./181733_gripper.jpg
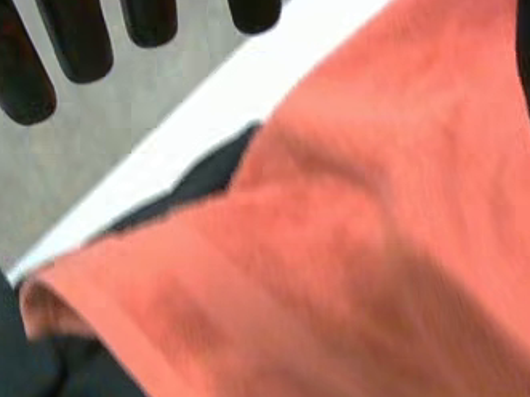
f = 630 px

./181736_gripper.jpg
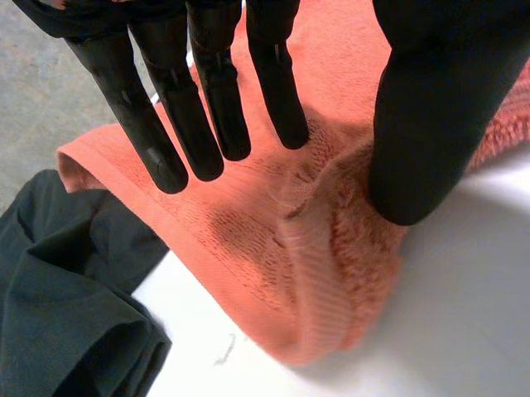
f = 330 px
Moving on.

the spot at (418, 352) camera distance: 12.1 cm.
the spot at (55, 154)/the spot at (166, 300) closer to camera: The spot at (166, 300).
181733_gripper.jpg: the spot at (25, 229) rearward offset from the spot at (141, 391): 38.3 cm.
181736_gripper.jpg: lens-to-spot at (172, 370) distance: 18.4 cm.
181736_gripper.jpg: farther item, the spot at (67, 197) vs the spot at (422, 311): The spot at (67, 197).
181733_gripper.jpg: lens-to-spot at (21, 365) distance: 35.8 cm.
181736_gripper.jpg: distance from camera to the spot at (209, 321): 18.8 cm.
